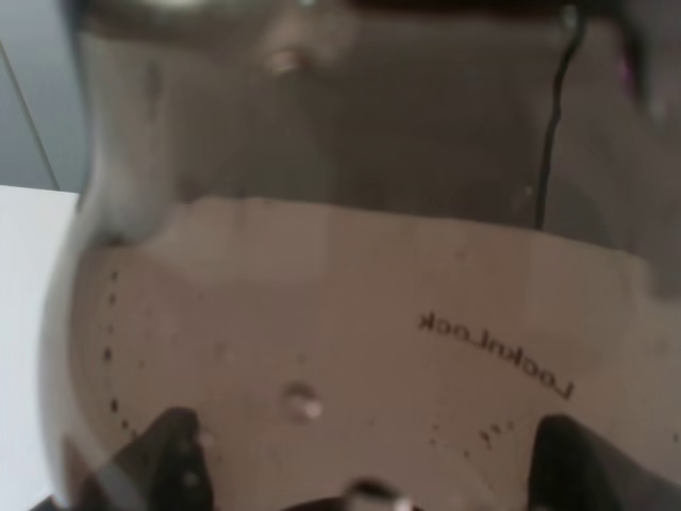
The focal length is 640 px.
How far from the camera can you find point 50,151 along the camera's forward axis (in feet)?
1.66

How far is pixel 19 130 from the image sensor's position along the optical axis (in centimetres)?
49.8

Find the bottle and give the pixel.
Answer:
[341,320]

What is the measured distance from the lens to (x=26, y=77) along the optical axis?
46.4cm
